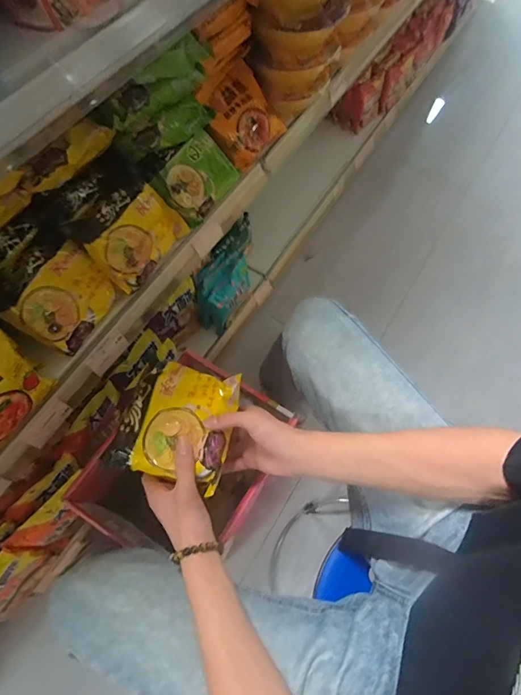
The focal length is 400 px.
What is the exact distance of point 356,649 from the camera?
16.42 inches

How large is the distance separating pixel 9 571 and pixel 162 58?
33.17 inches

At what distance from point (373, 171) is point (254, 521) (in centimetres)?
125.3

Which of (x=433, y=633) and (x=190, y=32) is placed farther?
(x=190, y=32)

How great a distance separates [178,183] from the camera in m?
0.645

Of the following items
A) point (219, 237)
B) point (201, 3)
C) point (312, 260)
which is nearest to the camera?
point (201, 3)

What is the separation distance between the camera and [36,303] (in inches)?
20.86

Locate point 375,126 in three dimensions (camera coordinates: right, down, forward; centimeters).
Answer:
(42.3, -81.1, 146.2)

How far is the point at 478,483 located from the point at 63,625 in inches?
18.43

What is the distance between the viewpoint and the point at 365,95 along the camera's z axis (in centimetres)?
137.2

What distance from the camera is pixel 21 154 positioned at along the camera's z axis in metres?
0.507

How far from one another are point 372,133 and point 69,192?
1260 mm

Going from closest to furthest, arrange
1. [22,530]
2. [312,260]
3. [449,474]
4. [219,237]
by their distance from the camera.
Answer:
[449,474], [22,530], [219,237], [312,260]

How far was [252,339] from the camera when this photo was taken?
4.191 feet

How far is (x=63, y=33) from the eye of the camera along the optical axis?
31.9 cm

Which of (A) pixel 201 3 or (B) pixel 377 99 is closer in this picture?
(A) pixel 201 3

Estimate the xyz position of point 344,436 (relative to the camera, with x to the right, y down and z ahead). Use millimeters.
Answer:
(99, 105, 468)

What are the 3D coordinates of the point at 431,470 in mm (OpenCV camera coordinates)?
(188, 136, 439)

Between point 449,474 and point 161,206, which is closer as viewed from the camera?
point 449,474

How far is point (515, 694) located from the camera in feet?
0.949

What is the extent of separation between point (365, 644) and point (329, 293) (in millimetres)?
1078

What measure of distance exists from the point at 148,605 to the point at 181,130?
65.3 cm

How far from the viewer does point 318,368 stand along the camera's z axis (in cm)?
56.2
